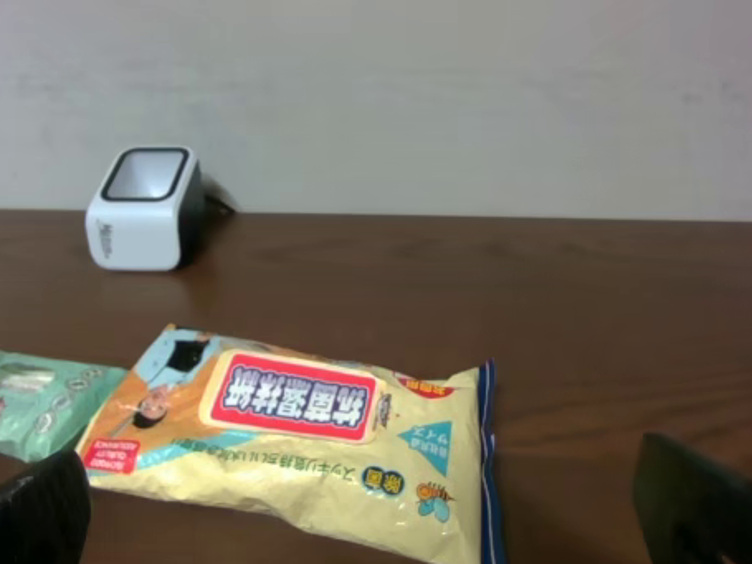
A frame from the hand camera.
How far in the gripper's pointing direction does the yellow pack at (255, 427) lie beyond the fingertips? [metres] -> 0.146 metres.
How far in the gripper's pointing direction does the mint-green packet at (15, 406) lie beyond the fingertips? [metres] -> 0.177 metres.
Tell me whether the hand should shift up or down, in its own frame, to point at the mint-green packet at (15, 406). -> Down.
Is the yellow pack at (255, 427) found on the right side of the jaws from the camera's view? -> No.
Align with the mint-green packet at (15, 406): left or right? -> Left.
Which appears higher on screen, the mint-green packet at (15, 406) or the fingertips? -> The mint-green packet at (15, 406).
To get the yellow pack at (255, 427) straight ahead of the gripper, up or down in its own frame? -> Down.
